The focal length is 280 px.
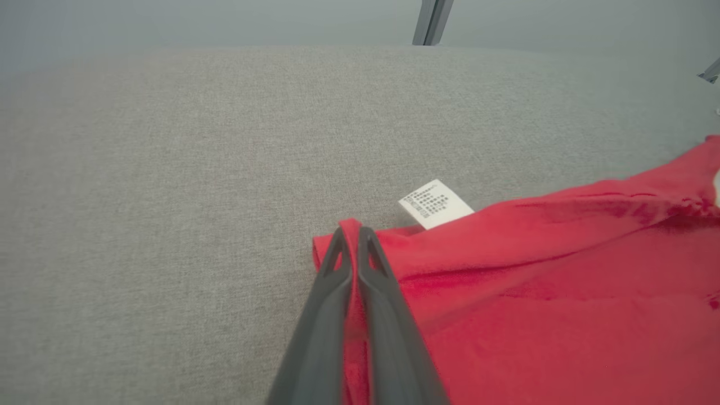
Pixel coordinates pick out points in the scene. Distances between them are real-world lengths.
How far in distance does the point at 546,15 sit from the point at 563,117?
550mm

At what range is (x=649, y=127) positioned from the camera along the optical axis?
0.895 ft

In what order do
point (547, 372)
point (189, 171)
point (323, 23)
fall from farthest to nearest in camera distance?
point (323, 23) → point (189, 171) → point (547, 372)

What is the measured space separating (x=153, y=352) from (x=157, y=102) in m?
0.20

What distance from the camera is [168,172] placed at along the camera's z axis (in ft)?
0.58

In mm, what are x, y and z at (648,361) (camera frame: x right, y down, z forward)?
(149, 77, 134)

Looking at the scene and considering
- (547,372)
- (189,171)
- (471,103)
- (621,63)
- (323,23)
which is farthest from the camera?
(323,23)

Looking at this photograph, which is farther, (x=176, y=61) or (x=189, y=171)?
(x=176, y=61)

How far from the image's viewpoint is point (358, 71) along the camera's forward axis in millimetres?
273

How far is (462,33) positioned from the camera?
2.011 ft

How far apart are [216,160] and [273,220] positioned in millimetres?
66

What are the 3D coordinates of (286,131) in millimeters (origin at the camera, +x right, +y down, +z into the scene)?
(-57, -62, 208)

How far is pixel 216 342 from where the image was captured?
0.13 metres

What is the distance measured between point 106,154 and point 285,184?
12.8cm

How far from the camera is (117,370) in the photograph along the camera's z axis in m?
0.12

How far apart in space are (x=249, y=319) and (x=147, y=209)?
0.10m

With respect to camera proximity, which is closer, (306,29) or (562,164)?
(562,164)

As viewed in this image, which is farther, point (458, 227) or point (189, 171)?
point (189, 171)

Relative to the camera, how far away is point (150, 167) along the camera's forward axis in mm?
178

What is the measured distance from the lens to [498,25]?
60.9 cm

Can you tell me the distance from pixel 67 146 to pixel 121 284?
13.1 centimetres

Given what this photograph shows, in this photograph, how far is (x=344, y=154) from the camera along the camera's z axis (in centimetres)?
20.0

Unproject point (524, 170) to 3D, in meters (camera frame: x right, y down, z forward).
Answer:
(0.125, -0.033, 0.209)
